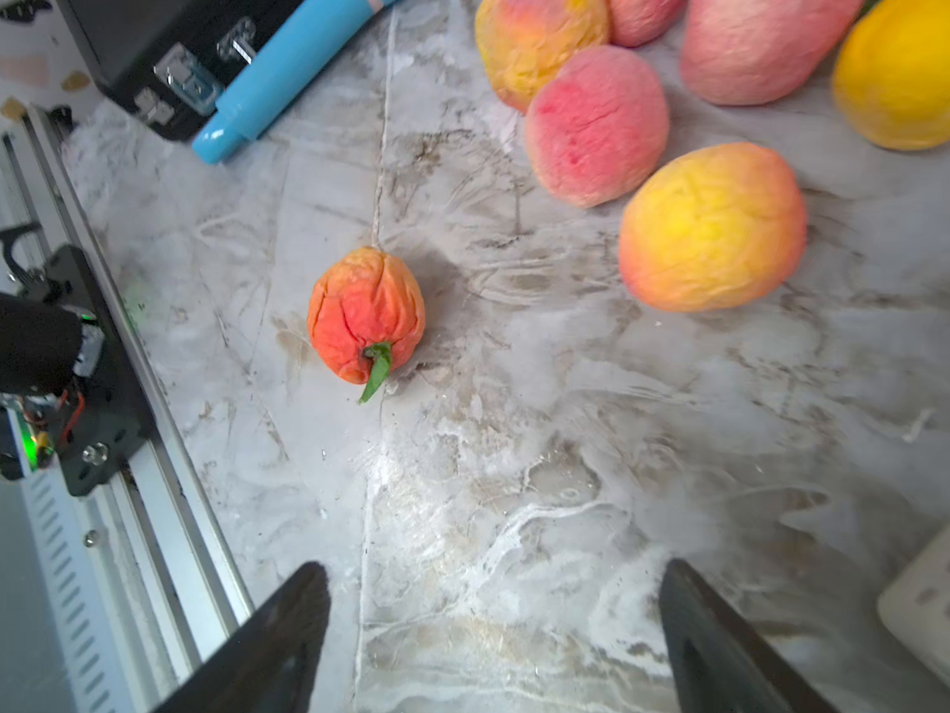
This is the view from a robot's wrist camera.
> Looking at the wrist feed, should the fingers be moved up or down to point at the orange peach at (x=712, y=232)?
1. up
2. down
1.
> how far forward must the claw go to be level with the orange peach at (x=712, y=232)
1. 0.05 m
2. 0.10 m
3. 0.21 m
2.
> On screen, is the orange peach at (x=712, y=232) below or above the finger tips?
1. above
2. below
1.
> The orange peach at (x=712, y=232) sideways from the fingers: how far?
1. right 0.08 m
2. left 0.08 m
1.
